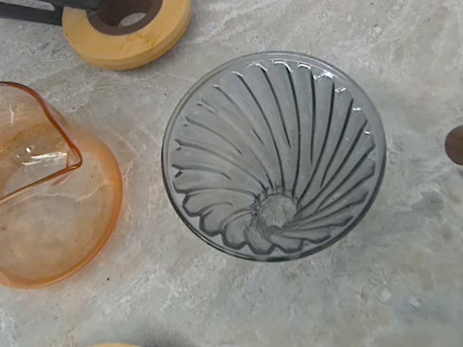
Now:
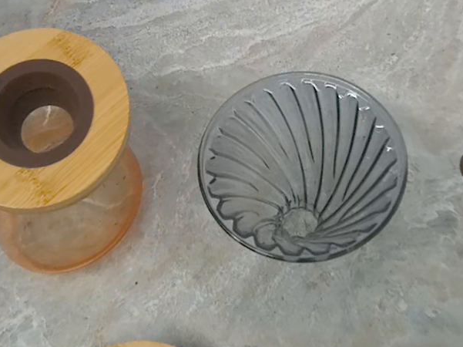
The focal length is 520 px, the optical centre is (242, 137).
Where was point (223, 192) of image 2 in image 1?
[191, 186]
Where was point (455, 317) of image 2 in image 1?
[441, 305]
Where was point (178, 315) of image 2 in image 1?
[152, 312]
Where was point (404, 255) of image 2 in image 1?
[388, 241]
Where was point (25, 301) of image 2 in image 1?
out of view
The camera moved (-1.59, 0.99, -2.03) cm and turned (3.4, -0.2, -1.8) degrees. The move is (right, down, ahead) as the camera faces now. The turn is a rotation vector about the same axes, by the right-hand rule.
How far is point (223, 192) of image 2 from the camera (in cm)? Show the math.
In image 1: (191, 186)
Lens distortion: small
Without the rotation = (191, 186) rotated by (-3.4, 0.2, 1.8) degrees = (190, 216)
Parallax in x = 190 - 223 = -33 px
Pixels from centre = 190 - 242 = -52 px
Depth = (focal length * move right - pixels from centre * move ahead) / parallax = (520 * (-1.59) - (-52) * (-2.03)) / (-33) = (-826.8 - 105.56) / (-33) = -932.36 / (-33) = 28.3 cm
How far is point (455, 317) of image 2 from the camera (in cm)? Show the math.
In image 1: (441, 305)
Lens distortion: small, but non-square pixels can throw off triangulation
Estimated depth ~ 30.3 cm
